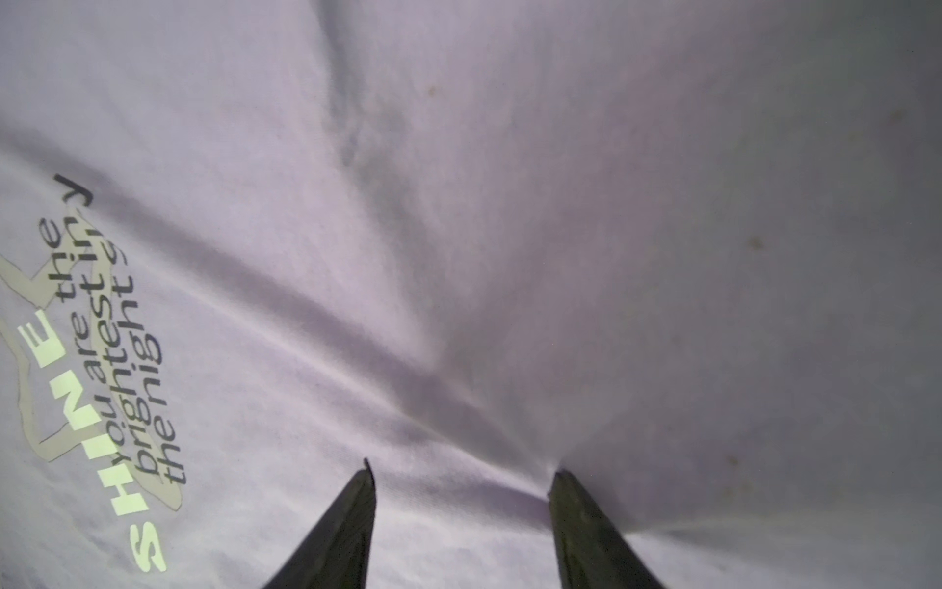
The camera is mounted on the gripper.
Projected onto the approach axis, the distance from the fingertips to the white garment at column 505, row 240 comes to 0.021 m.
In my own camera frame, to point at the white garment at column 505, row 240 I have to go up.
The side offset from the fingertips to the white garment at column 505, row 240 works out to 0.013 m to the right.
